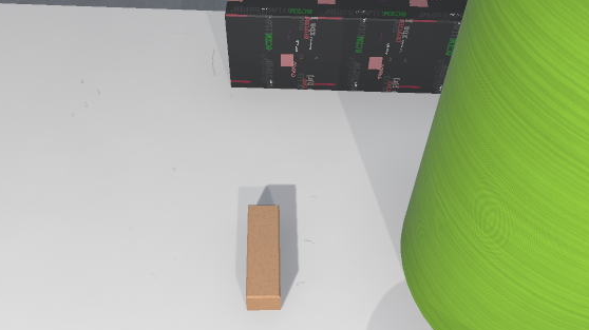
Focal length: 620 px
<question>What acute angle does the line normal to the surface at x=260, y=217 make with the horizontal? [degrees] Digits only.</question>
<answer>90</answer>
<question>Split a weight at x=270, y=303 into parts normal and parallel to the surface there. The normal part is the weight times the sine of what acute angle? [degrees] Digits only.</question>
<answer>1</answer>
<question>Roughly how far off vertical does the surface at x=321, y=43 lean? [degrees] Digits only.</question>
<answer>0</answer>
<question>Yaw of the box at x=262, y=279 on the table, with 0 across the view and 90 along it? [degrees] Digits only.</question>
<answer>88</answer>
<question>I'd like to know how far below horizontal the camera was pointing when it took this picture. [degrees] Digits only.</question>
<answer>53</answer>
